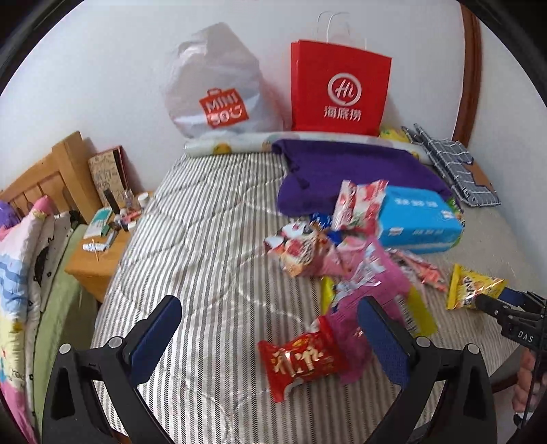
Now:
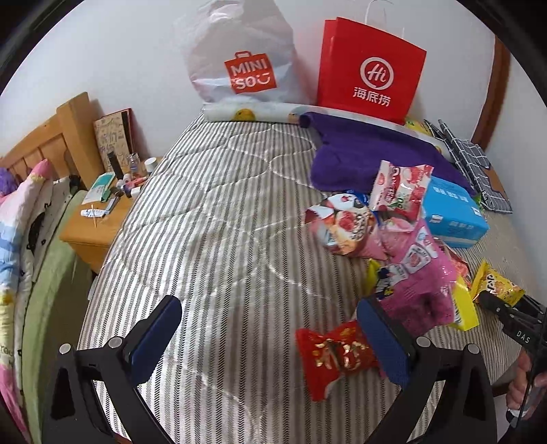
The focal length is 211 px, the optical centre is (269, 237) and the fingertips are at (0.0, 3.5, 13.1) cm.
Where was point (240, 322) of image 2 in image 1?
[214, 337]
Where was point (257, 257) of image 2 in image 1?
[228, 282]
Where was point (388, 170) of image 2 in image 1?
[348, 190]
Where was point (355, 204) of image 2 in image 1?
[304, 231]
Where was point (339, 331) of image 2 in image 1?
[293, 342]
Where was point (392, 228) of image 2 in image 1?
[344, 247]
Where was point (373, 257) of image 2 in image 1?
[332, 275]
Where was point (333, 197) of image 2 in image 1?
[287, 227]
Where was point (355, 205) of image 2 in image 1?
[304, 232]
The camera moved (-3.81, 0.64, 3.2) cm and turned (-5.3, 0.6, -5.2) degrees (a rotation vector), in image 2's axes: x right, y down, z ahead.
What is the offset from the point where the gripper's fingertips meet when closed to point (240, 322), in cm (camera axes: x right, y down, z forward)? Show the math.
Match in image 1: (214, 337)
Lens distortion: too large to triangulate
Estimated depth ~ 15.2 cm
Right of the camera ~ -2.3 cm
Down from the camera ~ 6.6 cm
From the fingertips = (right, down, depth) - fingertips = (-2.3, 6.6, 15.2) - (0.0, 3.5, 13.1) = (-2.3, 3.1, 2.1) cm
Would closing now pinch that exact spot? no
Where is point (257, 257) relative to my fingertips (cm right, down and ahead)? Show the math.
Match in image 1: (228, 282)
Lens distortion: small
Without the rotation = (228, 282) rotated by (5.3, -0.6, 5.2) degrees = (223, 258)
Shift in x = 223 - 257 = -34 px
Pixels from centre = 223 - 269 = -46 px
Depth = (focal length * move right - pixels from centre * move ahead) / shift = (211 * (-3.81) - (-46) * 3.2) / (-34) = (-803.91 - (-147.2)) / (-34) = -656.71 / (-34) = 19.3 cm
Right of the camera = (x - centre x) * depth / focal length = (257 - 269) * 19.3 / 211 = -1.1 cm
Down from the camera = (y - centre y) * depth / focal length = (257 - 237) * 19.3 / 211 = 1.8 cm
From the fingertips = (right, down, depth) - fingertips = (-1.1, 1.8, 19.3) - (0.0, 3.5, 13.1) = (-1.1, -1.7, 6.2) cm
Would closing now pinch that exact spot? no
